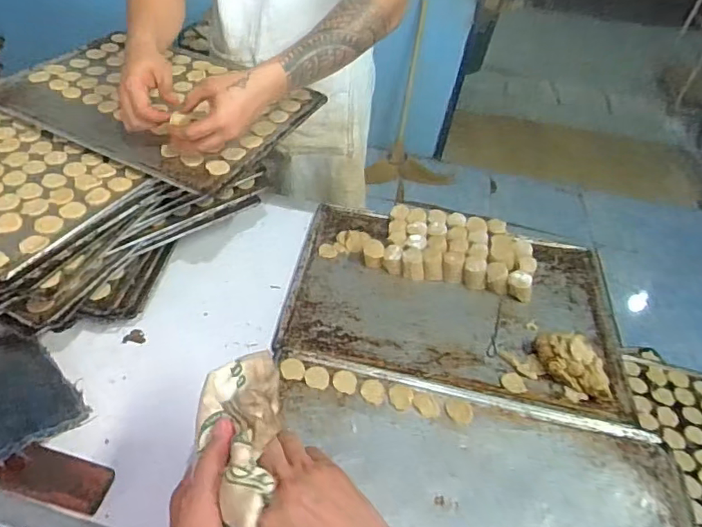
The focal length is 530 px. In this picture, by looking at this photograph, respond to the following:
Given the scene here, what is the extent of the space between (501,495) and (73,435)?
1.540 ft

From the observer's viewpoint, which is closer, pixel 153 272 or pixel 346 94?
pixel 153 272

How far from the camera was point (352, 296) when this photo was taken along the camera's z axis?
790 millimetres

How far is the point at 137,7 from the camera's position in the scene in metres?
0.75

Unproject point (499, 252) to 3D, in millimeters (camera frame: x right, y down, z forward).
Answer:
(222, -18, 833)

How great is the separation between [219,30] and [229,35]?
3.2cm

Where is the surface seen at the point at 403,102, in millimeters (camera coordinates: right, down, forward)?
(214, -678, 2211)

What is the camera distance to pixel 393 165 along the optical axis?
2399 millimetres

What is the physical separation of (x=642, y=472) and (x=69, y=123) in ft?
2.81

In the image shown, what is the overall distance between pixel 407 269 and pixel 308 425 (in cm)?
30.6

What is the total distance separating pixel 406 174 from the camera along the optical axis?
238.9cm

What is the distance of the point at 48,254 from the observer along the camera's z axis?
560 mm

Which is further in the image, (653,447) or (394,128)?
(394,128)

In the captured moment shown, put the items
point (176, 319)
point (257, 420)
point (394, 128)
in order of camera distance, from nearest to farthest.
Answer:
point (257, 420) < point (176, 319) < point (394, 128)

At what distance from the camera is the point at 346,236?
87.1 cm

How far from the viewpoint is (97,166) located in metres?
0.68

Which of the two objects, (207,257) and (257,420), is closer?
(257,420)

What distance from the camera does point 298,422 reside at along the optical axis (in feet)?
2.01

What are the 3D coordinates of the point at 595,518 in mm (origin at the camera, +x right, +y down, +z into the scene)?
(244, 257, 584)

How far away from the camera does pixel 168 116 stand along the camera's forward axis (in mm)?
683

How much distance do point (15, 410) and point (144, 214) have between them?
281mm

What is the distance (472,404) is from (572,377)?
14.4 centimetres

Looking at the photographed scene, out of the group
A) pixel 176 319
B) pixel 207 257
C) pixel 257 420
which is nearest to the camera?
pixel 257 420
